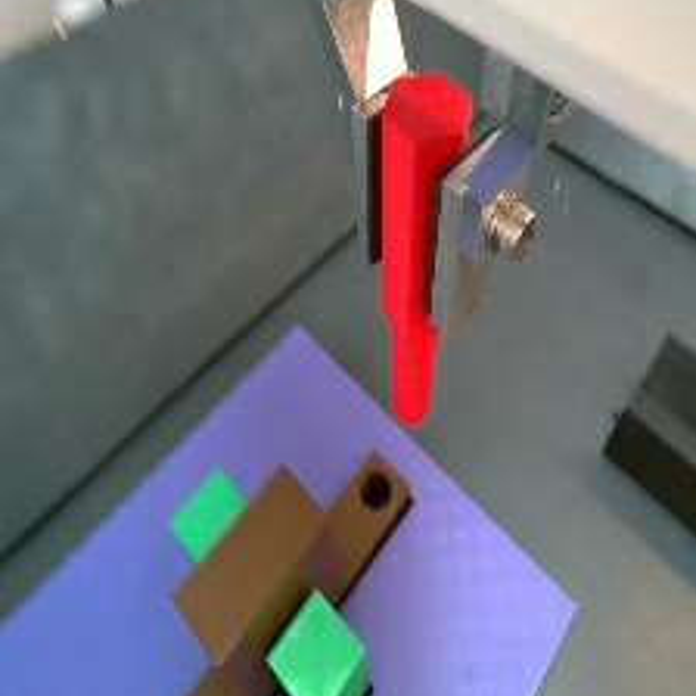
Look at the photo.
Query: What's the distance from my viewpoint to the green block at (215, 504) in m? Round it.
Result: 0.24 metres
